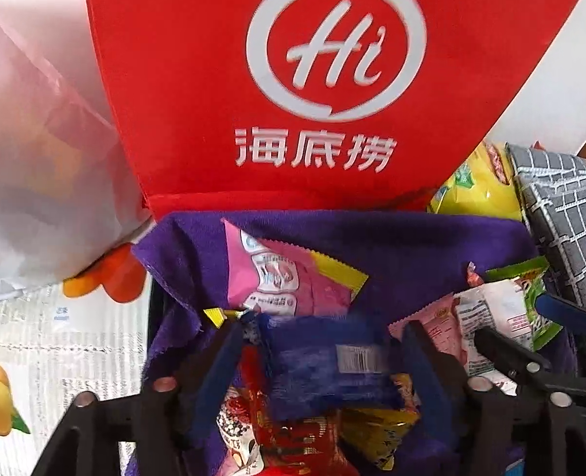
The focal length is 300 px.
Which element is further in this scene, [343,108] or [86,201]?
[86,201]

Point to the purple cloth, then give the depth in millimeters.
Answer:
(423, 251), 235 millimeters

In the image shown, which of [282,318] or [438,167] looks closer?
[282,318]

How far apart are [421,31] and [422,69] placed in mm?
23

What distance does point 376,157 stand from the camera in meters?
0.176

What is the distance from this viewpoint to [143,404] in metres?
0.065

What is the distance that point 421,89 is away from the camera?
0.438 ft

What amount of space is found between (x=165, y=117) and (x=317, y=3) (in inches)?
3.61

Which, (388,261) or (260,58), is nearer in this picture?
(260,58)

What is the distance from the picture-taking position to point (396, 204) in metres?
0.220

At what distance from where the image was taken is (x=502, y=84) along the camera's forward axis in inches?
4.84

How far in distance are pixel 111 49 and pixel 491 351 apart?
246mm

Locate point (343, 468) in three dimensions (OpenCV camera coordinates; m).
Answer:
(0.018, 0.094, 0.094)

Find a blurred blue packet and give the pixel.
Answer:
(327, 368)

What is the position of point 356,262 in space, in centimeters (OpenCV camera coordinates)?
(4.9, 1.9, 22.6)

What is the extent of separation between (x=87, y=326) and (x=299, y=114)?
8.14 inches

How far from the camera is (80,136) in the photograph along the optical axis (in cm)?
15.1

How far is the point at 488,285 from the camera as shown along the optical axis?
0.185 metres

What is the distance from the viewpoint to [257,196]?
20.1 centimetres
